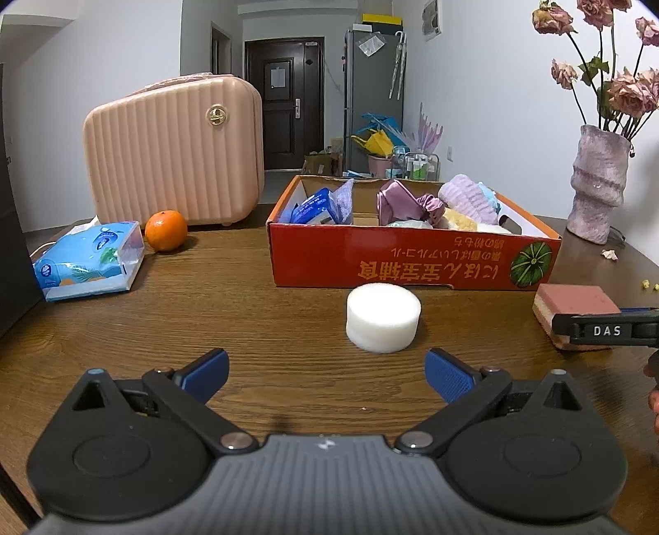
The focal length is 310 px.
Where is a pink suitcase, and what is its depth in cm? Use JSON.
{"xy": [173, 148], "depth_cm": 38.6}
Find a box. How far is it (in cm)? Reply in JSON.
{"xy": [412, 264], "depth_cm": 29.8}
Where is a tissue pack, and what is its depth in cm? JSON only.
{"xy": [91, 259], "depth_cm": 27.5}
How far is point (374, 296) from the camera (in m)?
0.25
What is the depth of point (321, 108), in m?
4.12
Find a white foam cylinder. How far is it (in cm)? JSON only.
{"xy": [383, 323], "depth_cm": 22.3}
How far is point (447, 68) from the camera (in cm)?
152.6
